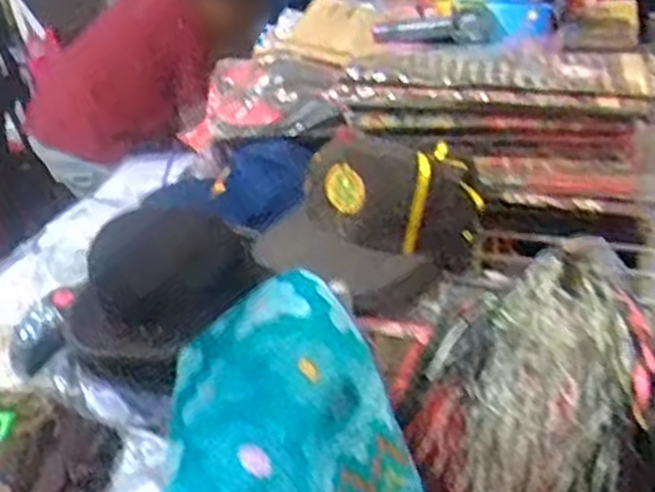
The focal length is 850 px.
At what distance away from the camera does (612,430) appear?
0.702 metres

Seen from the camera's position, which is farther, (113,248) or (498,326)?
(113,248)

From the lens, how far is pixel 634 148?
3.023ft

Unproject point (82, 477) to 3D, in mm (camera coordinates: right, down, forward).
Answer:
(-283, 268, 963)

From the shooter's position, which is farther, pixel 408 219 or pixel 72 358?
pixel 72 358

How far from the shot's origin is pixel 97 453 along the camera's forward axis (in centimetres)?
96.6

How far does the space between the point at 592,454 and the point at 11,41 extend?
8.031 feet

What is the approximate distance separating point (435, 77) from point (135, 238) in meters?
0.367

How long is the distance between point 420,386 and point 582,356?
151 millimetres

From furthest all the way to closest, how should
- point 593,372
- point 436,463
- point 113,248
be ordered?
point 113,248 → point 436,463 → point 593,372

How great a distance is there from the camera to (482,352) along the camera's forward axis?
742 millimetres

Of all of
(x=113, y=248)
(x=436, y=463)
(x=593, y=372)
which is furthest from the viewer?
(x=113, y=248)

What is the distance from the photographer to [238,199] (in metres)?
1.069

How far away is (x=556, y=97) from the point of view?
893 millimetres

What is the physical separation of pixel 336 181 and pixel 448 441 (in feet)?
0.895

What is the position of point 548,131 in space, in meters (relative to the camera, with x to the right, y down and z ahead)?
(0.234, -0.121, 0.915)

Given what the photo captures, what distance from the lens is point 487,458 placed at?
76.1 cm

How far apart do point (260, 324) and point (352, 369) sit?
88mm

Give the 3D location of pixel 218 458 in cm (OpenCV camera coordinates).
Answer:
(-7.8, 15.1, 59.5)

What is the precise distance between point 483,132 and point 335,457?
406mm

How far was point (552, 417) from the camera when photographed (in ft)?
2.371

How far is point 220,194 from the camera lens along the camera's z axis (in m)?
1.093

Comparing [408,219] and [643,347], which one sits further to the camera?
[408,219]
